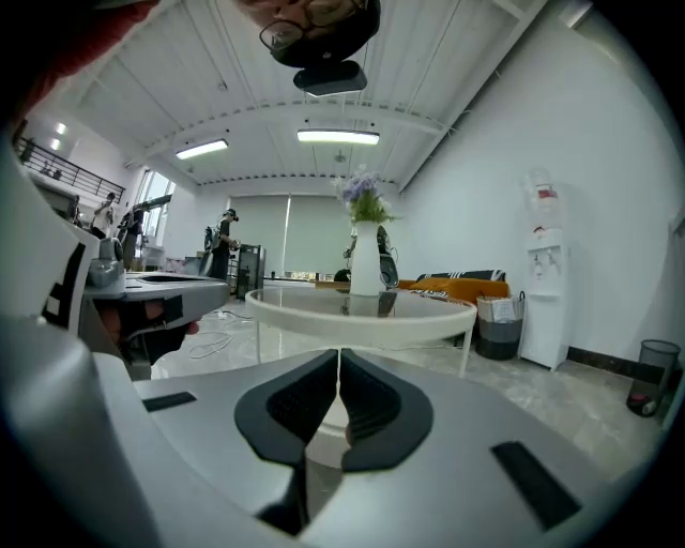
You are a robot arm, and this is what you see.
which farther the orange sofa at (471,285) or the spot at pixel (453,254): the spot at pixel (453,254)
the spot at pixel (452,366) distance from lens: 0.80 m
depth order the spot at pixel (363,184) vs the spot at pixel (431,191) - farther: the spot at pixel (431,191)
